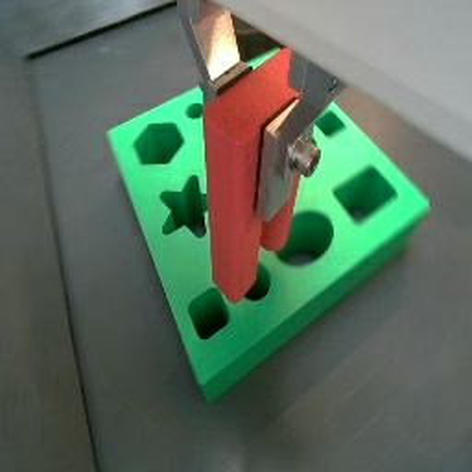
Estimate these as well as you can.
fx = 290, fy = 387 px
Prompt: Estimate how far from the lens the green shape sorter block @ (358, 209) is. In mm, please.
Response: 311 millimeters.

